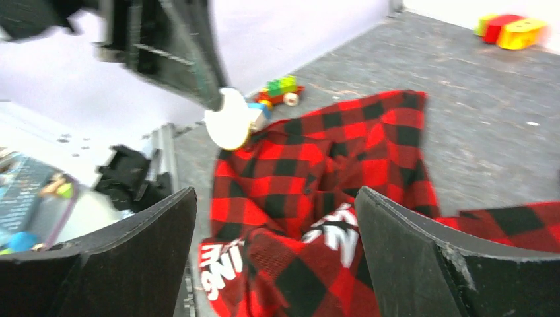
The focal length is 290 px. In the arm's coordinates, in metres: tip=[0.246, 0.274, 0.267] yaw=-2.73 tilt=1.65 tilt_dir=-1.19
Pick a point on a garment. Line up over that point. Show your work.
Garment: pixel (282, 260)
Where the gripper would land: (314, 260)
Gap right in the image ≈ -0.021 m
Gap up in the image ≈ -0.003 m
Image right, in the arm's axes = (cos(yaw), sin(yaw)) = (cos(-2.73), sin(-2.73)) = (-0.916, -0.400)
Image up, in the arm's axes = (-sin(yaw), cos(yaw)) = (0.400, -0.916)
Move = gap right × image right + gap up × image up = -0.021 × (-0.916, -0.400) + (-0.003) × (0.400, -0.916) = (0.018, 0.011) m
New position = tip + move = (0.246, 0.274) + (0.018, 0.011) = (0.264, 0.285) m
Distance to move = √(0.018² + 0.011²) = 0.021 m
Lined up before moving (within 0.02 m)? 0.021 ≥ 0.02, so no
